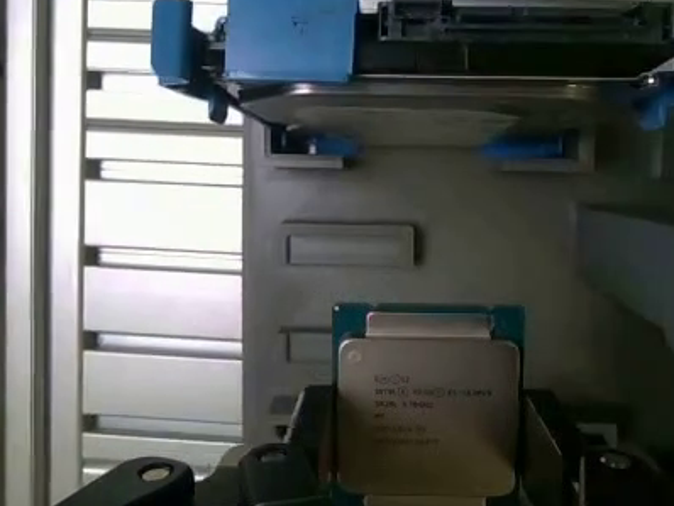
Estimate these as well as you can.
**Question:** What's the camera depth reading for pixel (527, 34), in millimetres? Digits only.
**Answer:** 131

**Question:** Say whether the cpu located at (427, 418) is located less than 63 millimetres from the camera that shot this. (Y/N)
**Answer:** N

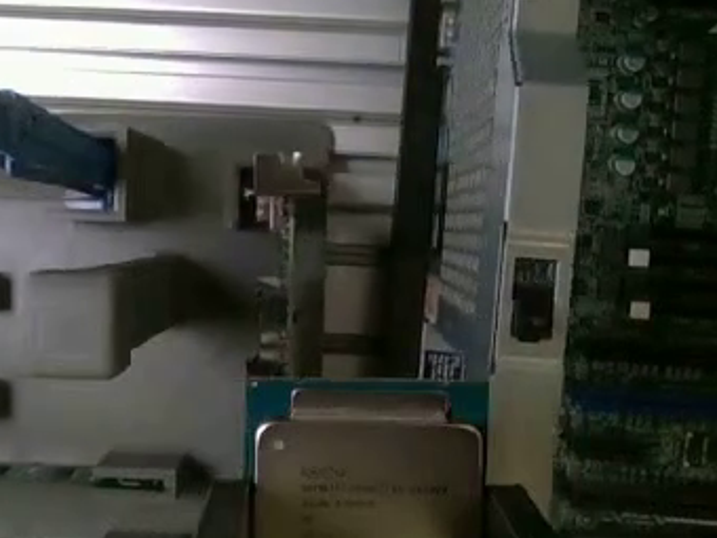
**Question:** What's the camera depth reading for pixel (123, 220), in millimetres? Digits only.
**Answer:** 319

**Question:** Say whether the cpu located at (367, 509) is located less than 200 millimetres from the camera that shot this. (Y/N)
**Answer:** Y

